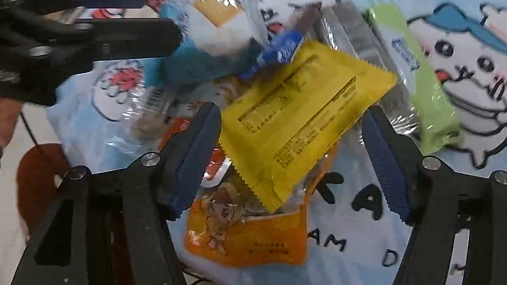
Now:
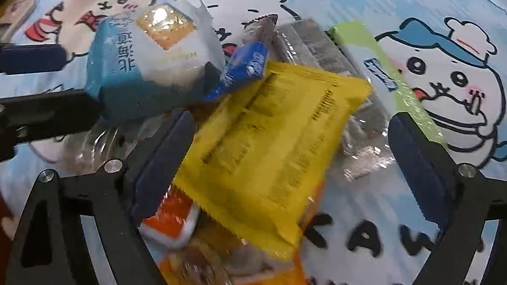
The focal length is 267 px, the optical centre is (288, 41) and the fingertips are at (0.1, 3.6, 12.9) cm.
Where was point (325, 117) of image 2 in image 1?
[342, 100]
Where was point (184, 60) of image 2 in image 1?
[233, 36]
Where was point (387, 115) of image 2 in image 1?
[406, 92]
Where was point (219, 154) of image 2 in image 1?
[251, 116]
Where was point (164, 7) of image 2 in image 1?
out of view
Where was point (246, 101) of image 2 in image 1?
[285, 76]
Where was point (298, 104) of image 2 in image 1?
[324, 85]
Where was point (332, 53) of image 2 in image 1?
[364, 32]
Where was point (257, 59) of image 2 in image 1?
[289, 46]
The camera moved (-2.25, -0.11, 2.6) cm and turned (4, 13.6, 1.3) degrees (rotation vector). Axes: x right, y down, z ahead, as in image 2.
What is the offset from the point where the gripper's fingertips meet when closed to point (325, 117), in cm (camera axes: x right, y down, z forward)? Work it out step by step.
Match in image 1: (342, 100)
Lens distortion: small
With the camera's turn undone = (342, 100) rotated by (-4, -13.6, -1.3) degrees = (280, 118)
Disparity in x = 280 - 325 = -45 px
Pixels from centre = 280 - 288 = -8 px
Depth = (focal length × move right - pixels from centre × move ahead) / disparity = (267 × (-2.25) - (-8) × 2.6) / (-45) = (-600.75 - (-20.8)) / (-45) = -579.95 / (-45) = 12.9 cm
Right of the camera ≈ 1.9 cm
Down from the camera ≈ 3.8 cm
Offset = (right, down, depth) - fingertips = (1.9, 3.8, 12.9) - (0.1, 3.6, 12.9) = (1.8, 0.2, 0.0) cm
Between the fingers? yes
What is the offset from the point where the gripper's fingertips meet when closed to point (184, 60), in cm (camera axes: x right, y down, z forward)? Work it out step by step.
Match in image 1: (233, 36)
Lens distortion: too large to triangulate
Depth by eye ≈ 14.7 cm
Right of the camera ≈ -6.0 cm
Down from the camera ≈ 1.1 cm
Offset = (right, down, depth) - fingertips = (-6.0, 1.1, 14.7) - (0.1, 3.6, 12.9) = (-6.1, -2.5, 1.8) cm
Between the fingers? no
